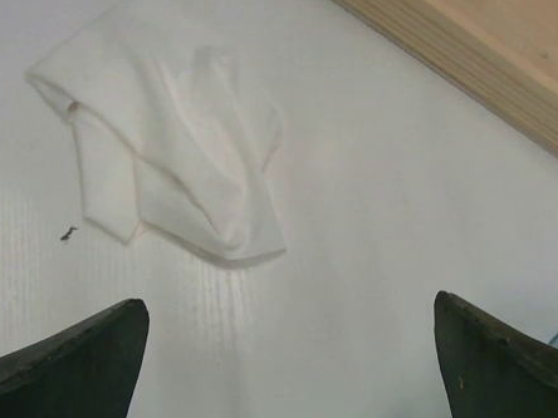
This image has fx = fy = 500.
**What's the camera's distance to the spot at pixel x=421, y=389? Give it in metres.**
It's about 0.332 metres away.

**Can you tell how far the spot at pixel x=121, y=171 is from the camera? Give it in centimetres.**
Around 34.2 centimetres.

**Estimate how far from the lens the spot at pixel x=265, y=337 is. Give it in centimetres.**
The camera is 32.3 centimetres from the spot at pixel x=265, y=337.

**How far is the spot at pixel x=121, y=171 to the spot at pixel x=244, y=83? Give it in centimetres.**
Roughly 12.0 centimetres.

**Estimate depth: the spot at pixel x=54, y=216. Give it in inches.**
I'd estimate 12.7 inches.

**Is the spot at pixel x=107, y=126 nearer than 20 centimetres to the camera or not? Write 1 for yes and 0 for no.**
0

